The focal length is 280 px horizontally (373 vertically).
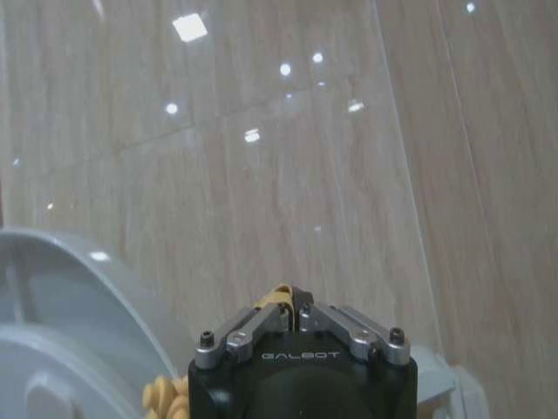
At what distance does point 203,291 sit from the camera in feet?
2.285

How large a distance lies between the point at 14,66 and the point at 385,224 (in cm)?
109.1

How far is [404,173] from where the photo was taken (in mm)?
646

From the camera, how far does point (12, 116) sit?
2.667 feet

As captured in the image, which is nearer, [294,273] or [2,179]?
[294,273]

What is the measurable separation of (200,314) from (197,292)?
0.041 meters

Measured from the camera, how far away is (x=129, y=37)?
786 millimetres

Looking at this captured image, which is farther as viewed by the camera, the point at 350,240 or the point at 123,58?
the point at 123,58

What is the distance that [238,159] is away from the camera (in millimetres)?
710

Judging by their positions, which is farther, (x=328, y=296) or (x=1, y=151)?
(x=1, y=151)

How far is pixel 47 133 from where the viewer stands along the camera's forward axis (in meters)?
0.796

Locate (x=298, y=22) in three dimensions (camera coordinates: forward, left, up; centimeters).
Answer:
(71.6, -4.4, 36.9)

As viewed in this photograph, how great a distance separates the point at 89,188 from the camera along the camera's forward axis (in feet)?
2.520

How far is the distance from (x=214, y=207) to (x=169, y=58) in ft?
1.105

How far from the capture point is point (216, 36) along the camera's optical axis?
29.43 inches

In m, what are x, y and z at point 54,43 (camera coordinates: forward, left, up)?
(0.815, 0.658, 0.376)

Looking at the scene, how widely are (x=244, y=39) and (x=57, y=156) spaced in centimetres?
58.0

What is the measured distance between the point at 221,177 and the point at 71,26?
58.0cm

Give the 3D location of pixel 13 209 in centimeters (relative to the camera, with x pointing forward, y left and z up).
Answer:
(79.6, 75.9, 1.5)

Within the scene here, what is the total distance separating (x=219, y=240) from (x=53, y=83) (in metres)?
0.610

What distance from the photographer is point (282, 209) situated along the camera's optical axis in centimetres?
68.4
